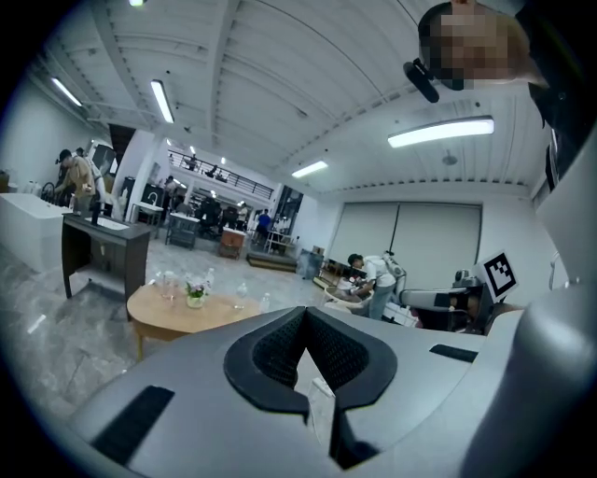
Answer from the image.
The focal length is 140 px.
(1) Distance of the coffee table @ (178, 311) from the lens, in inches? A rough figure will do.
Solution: Looks like 25 inches.
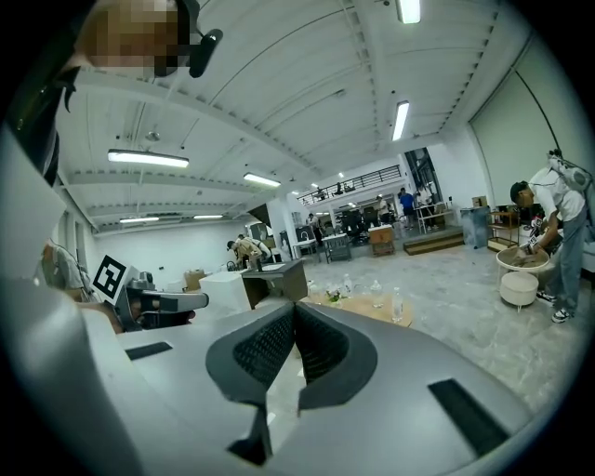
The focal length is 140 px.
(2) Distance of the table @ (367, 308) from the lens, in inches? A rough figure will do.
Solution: Looks like 36 inches.
